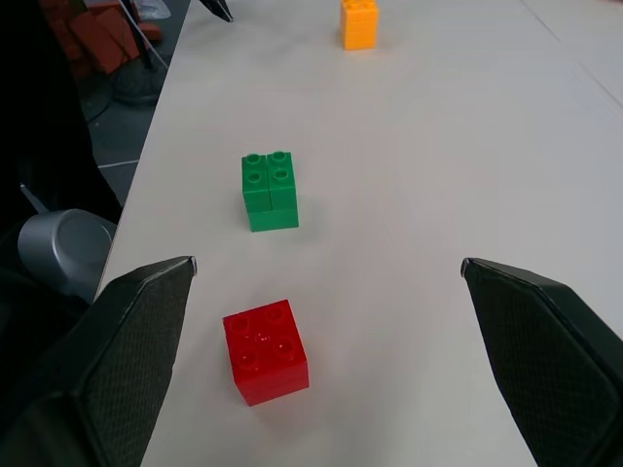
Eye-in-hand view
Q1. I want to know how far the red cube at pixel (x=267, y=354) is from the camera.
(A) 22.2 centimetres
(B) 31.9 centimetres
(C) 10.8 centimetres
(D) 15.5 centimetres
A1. (D) 15.5 centimetres

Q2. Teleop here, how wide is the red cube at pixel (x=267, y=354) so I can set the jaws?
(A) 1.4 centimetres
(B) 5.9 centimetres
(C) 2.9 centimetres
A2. (C) 2.9 centimetres

